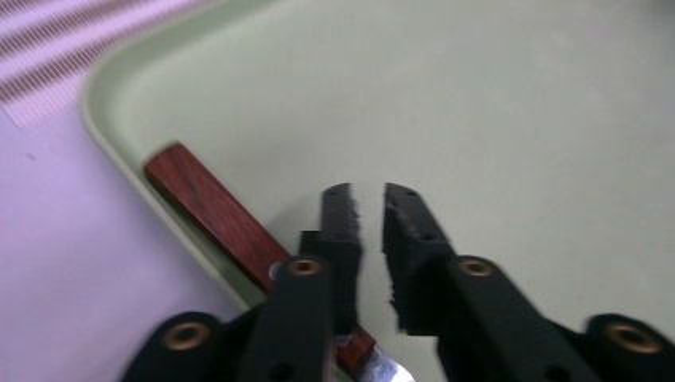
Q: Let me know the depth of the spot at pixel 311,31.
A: 17.9 cm.
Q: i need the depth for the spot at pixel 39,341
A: I'd say 10.9 cm.
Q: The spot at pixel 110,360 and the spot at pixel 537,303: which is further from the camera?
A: The spot at pixel 537,303, it's more distant.
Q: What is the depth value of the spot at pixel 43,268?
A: Estimated at 11.7 cm.
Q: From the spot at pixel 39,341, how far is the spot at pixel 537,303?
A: I'd say 17.4 cm.
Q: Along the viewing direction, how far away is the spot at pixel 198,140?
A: Close to 14.2 cm.
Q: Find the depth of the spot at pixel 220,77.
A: About 15.7 cm.
